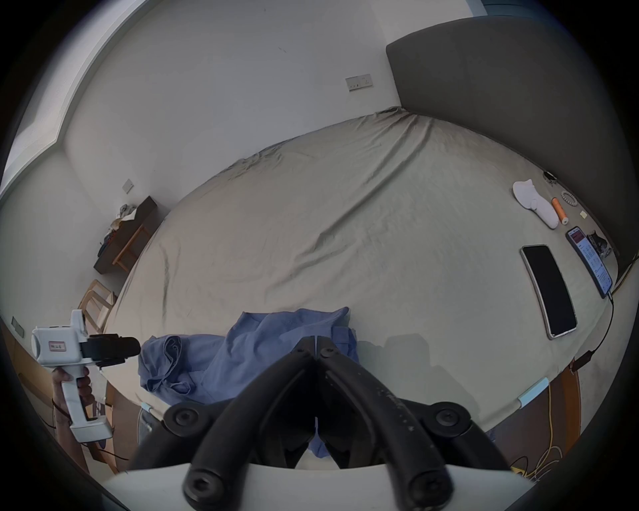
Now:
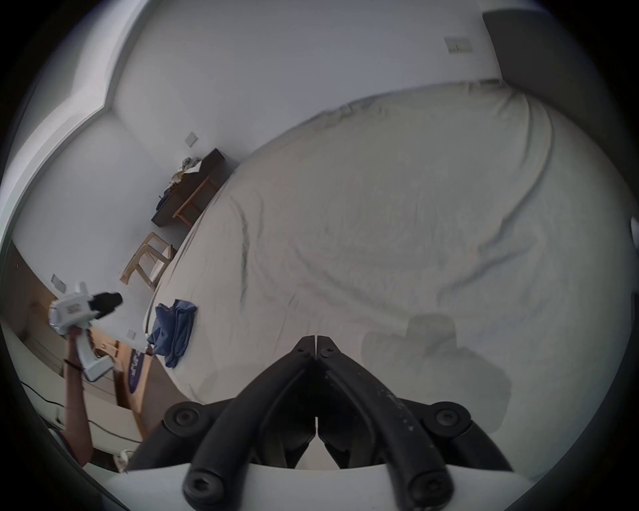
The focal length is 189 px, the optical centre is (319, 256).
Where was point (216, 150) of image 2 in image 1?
[149, 197]
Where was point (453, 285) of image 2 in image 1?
[276, 287]
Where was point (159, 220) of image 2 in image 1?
[100, 267]
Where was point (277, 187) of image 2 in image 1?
[191, 234]
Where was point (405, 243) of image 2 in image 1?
[254, 265]
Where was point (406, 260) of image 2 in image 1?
[252, 276]
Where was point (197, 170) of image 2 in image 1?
[132, 217]
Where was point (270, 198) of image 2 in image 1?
[185, 244]
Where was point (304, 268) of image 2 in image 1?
[198, 292]
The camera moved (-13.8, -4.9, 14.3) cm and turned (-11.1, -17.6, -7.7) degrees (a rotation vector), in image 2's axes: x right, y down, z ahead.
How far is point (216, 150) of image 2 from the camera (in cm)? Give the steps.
Same point in image 1: (149, 197)
Lens distortion: too large to triangulate
Depth: about 139.3 cm
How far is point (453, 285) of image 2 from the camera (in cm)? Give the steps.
Same point in image 1: (276, 287)
Lens distortion: too large to triangulate
Depth: about 18.9 cm
